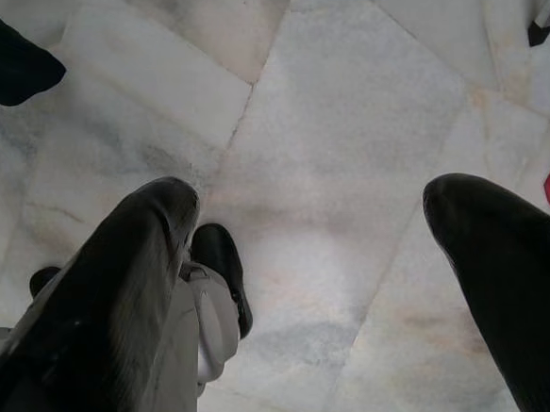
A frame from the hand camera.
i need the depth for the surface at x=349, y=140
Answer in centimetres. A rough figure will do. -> 61 centimetres
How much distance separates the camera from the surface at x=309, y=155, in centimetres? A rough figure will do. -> 61 centimetres
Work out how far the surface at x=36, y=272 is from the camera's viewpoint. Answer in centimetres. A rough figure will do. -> 60 centimetres
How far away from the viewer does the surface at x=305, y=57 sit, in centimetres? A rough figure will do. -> 60 centimetres
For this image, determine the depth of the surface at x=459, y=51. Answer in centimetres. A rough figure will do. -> 62 centimetres
